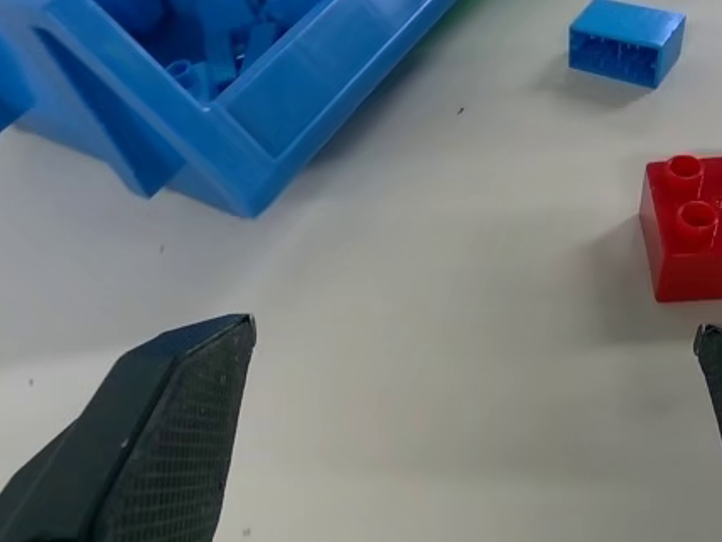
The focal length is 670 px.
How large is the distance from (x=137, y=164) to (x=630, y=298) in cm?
15.5

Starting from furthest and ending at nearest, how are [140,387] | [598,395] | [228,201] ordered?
[228,201] > [598,395] > [140,387]

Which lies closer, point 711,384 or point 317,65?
point 711,384

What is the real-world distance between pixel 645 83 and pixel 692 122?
0.078 feet

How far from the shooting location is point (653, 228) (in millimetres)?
164

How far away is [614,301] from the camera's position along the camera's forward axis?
0.166m

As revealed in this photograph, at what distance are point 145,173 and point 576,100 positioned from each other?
141 millimetres

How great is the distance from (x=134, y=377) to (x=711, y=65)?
0.683ft

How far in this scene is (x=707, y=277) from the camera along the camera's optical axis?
15.5cm

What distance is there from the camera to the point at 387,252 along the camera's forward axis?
0.645 ft

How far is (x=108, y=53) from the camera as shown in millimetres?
186

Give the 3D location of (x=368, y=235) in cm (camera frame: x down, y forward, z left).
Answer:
(-1.1, 20.3, -0.3)

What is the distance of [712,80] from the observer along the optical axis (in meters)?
0.204

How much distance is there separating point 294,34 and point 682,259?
132 millimetres

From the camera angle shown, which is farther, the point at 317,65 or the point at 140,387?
the point at 317,65

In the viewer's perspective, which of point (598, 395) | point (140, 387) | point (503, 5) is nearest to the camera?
point (140, 387)

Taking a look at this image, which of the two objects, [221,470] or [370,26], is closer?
[221,470]

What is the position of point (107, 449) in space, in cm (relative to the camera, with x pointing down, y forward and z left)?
(1.7, 6.5, 2.4)

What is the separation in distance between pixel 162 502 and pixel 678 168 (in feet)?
0.493

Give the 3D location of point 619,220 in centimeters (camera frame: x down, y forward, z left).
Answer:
(-1.4, 18.1, -7.3)

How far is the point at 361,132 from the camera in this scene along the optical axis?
239mm

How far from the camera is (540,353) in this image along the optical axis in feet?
0.526

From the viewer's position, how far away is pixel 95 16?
0.606 ft
